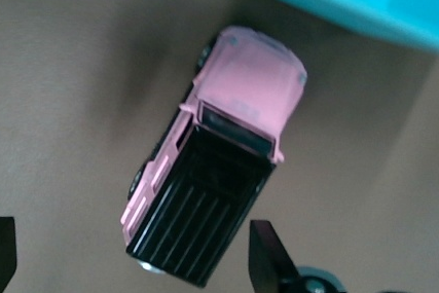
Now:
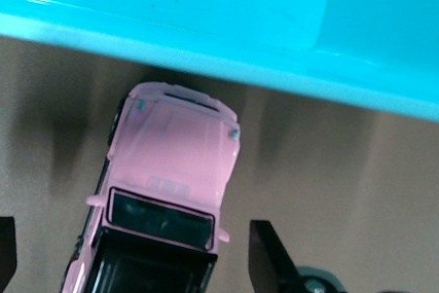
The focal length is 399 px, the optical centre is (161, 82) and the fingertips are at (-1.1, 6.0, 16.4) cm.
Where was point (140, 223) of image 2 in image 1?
[220, 130]
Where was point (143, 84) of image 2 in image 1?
[233, 27]
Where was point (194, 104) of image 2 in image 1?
[274, 49]
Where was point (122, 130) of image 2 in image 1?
[215, 59]
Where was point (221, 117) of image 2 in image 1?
[293, 64]
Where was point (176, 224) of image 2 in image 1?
[245, 138]
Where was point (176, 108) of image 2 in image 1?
[260, 49]
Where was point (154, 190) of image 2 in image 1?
[233, 110]
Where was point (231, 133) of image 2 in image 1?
[299, 77]
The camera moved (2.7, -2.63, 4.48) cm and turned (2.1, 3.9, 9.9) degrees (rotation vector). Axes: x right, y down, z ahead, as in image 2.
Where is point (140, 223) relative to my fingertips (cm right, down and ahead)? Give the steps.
Match in image 1: (220, 130)
Lens distortion: small
Without the rotation = (220, 130) rotated by (-2.1, -3.9, -9.9) degrees = (201, 136)
Parallax in y = 136 - 223 = -87 px
Pixels from centre = 136 - 82 = 54 px
Depth = (focal length * move down - pixels from centre * move ahead) / parallax = (399 * (-2.63) - 54 * 4.48) / (-87) = (-1049.37 - 241.92) / (-87) = -1291.29 / (-87) = 14.8 cm
Right of the camera = (x - centre x) * depth / focal length = (140 - 161) * 14.8 / 399 = -0.8 cm
Down from the camera = (y - centre y) * depth / focal length = (223 - 82) * 14.8 / 399 = 5.2 cm
Offset = (right, down, depth) - fingertips = (-0.8, 5.2, 14.8) - (-1.1, 6.0, 16.4) = (0.3, -0.8, -1.6) cm
Would closing now pinch that exact spot? yes
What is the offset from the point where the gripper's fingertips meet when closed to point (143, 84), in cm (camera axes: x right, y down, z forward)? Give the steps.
Match in image 1: (233, 27)
Lens distortion: small
Without the rotation = (233, 27) rotated by (-2.1, -3.9, -9.9) degrees = (196, 33)
Parallax in x = 196 - 143 = 53 px
Pixels from centre = 196 - 161 = 35 px
Depth = (focal length * move right - pixels from centre * move ahead) / parallax = (399 * 2.7 - 35 * 4.48) / 53 = (1077.3 - 156.8) / 53 = 920.5 / 53 = 17.4 cm
Right of the camera = (x - centre x) * depth / focal length = (143 - 161) * 17.4 / 399 = -0.8 cm
Down from the camera = (y - centre y) * depth / focal length = (84 - 82) * 17.4 / 399 = 0.1 cm
Offset = (right, down, depth) - fingertips = (-0.8, 0.1, 17.4) - (-1.1, 6.0, 16.4) = (0.3, -5.9, 1.0) cm
Would closing now pinch that exact spot? no
